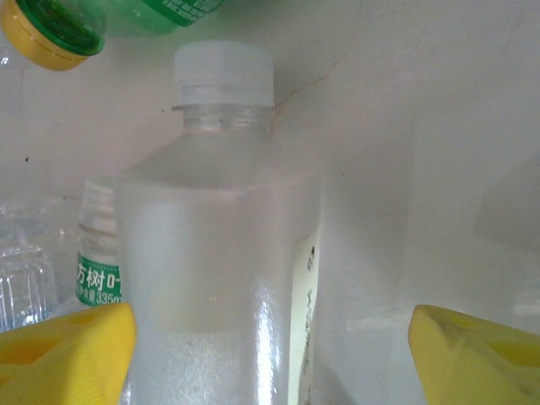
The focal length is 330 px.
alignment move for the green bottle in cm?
8 to the left, 7 up
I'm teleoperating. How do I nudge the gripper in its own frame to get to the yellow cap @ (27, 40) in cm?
9 to the left, 7 up, 6 forward
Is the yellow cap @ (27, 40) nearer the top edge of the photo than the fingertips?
yes
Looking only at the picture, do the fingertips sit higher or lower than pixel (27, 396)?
higher
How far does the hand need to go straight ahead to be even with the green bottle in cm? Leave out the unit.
6
